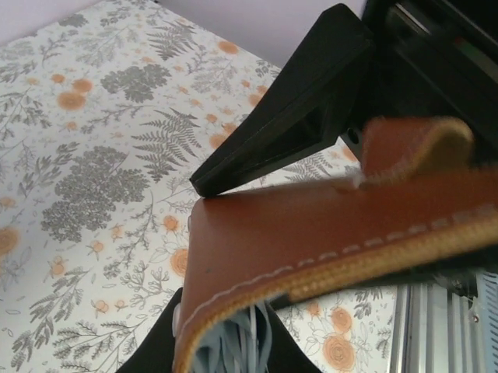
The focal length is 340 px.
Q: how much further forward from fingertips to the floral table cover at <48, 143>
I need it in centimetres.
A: roughly 35.7 cm
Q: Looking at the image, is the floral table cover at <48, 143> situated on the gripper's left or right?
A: left
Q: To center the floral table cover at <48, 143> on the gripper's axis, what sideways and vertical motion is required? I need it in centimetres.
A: left: 22.8 cm, then down: 6.7 cm
